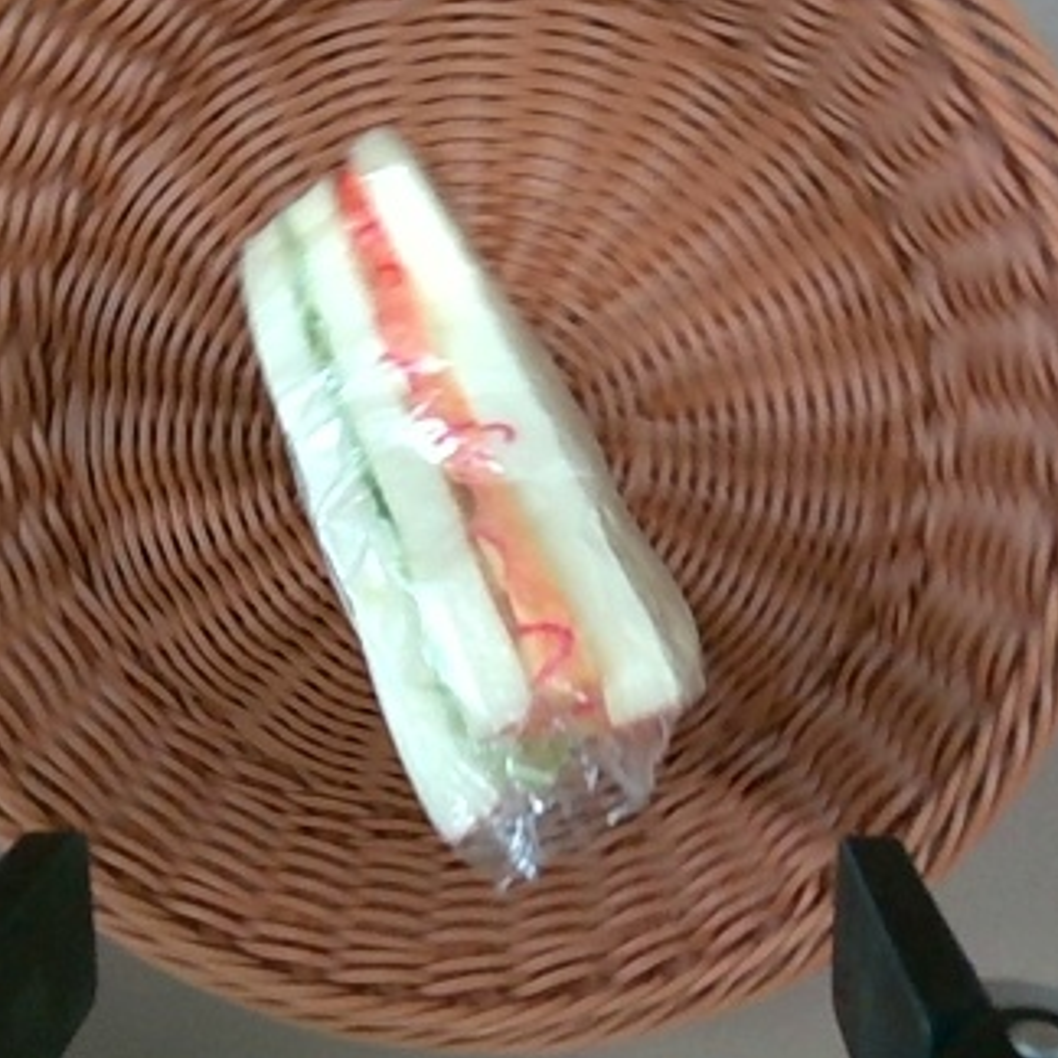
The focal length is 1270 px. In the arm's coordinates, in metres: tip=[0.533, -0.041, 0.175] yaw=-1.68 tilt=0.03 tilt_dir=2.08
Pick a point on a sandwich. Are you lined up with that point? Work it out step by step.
Sandwich: pixel (465, 484)
Where the gripper would land: (500, 708)
Offset right in the picture: about -0.008 m
Offset up in the picture: about 0.031 m
Picture right, in the arm's axes = (cos(yaw), sin(yaw)) = (cos(-1.68), sin(-1.68)) = (-0.109, -0.994)
Picture up, in the arm's axes = (-sin(yaw), cos(yaw)) = (0.994, -0.109)
Move = offset right * picture right + offset up * picture up = -0.008 * (-0.109, -0.994) + 0.031 * (0.994, -0.109) = (0.032, 0.005) m
Target = tip + move = (0.533, -0.041) + (0.032, 0.005) = (0.565, -0.036) m
Length of the move = sqrt(0.032^2 + 0.005^2) = 0.032 m
Lined up (within 0.02 m)? 0.032 >= 0.02, so no
